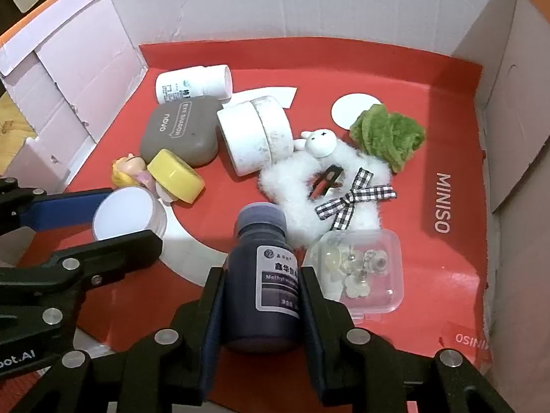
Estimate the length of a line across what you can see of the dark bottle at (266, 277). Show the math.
Actual span ~ 2.5 cm
Edges: (225, 277), (298, 277)
Span in pixels = 298 - 225 = 73 px
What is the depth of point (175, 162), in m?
0.15
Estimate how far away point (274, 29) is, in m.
0.18
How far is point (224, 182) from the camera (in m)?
0.17
